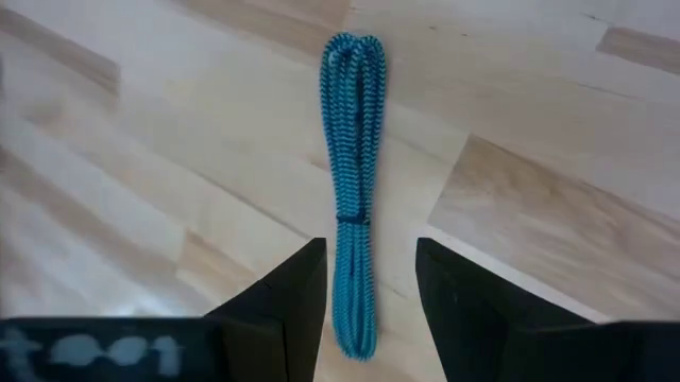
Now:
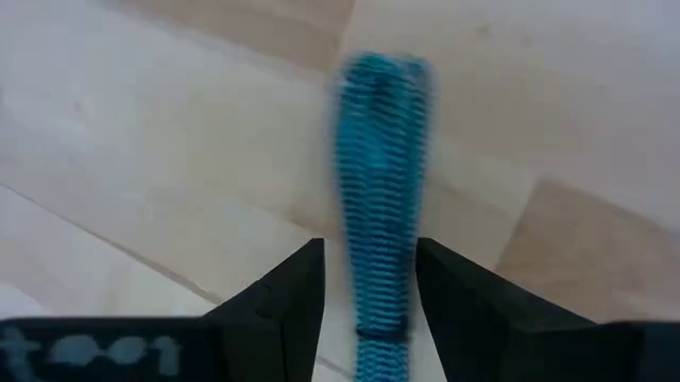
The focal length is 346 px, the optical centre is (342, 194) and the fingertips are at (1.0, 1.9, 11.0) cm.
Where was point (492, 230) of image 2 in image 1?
[437, 170]
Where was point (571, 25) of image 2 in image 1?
[493, 26]
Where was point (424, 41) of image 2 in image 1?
[391, 34]
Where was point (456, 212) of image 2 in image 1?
[413, 158]
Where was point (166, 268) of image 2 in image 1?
[237, 194]
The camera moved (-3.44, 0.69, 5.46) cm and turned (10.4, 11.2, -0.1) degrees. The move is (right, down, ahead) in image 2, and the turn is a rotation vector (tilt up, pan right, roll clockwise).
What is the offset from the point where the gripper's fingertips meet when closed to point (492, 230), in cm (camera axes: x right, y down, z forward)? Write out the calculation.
Match in image 1: (437, 170)
Lens distortion: small
With the camera's turn undone = (437, 170) rotated by (-10.4, -11.2, 0.1) degrees = (367, 233)
Shift in x = 367 - 492 = -125 px
Pixels from centre = 367 - 342 = 25 px
Depth = (focal length * move right - pixels from centre * move ahead) / shift = (346 * (-3.44) - 25 * 5.46) / (-125) = (-1190.24 - 136.5) / (-125) = -1326.74 / (-125) = 10.6 cm
Right of the camera = (x - centre x) * depth / focal length = (492 - 342) * 10.6 / 346 = 4.6 cm
Down from the camera = (y - centre y) * depth / focal length = (230 - 194) * 10.6 / 346 = 1.1 cm
Offset = (right, down, depth) - fingertips = (4.6, 1.1, 10.6) - (1.0, 1.9, 11.0) = (3.6, -0.8, -0.4) cm
If I closed now, would that point be between the fingertips? maybe
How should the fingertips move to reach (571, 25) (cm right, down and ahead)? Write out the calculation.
Match in image 1: (493, 26)
Lens distortion: small
With the camera's turn undone = (493, 26) rotated by (-10.4, -11.2, 0.1) degrees = (411, 106)
Shift in x = 411 - 571 = -160 px
Pixels from centre = 411 - 342 = 69 px
Depth = (focal length * move right - pixels from centre * move ahead) / shift = (346 * (-3.44) - 69 * 5.46) / (-160) = (-1190.24 - 376.74) / (-160) = -1566.98 / (-160) = 9.8 cm
Right of the camera ~ 6.6 cm
Down from the camera ~ -4.9 cm
Offset = (right, down, depth) - fingertips = (6.6, -4.9, 9.8) - (1.0, 1.9, 11.0) = (5.6, -6.8, -1.2) cm
If I closed now, would that point be between the fingertips? no
